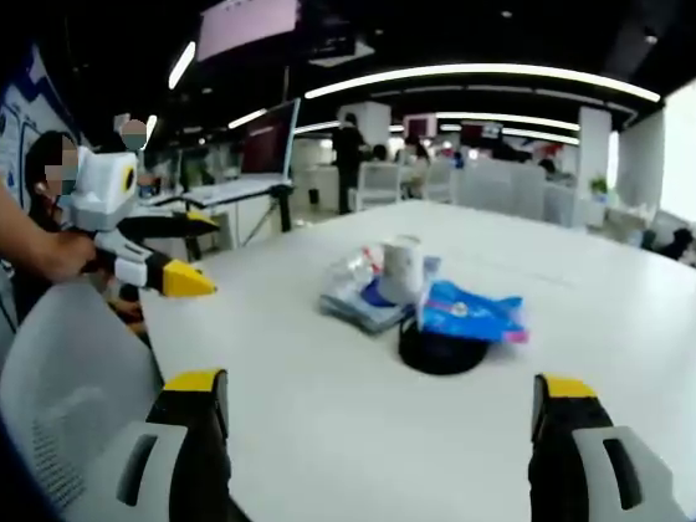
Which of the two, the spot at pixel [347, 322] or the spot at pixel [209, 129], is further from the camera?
spot at pixel [209, 129]
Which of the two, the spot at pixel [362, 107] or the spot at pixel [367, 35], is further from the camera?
spot at pixel [362, 107]
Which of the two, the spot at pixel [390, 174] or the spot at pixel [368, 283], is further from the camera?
spot at pixel [390, 174]
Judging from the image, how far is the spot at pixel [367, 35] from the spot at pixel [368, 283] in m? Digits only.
3.47
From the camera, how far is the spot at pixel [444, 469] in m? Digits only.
0.15
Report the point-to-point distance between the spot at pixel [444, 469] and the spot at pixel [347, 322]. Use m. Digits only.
0.23
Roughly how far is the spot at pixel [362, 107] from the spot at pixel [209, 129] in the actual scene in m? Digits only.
3.40
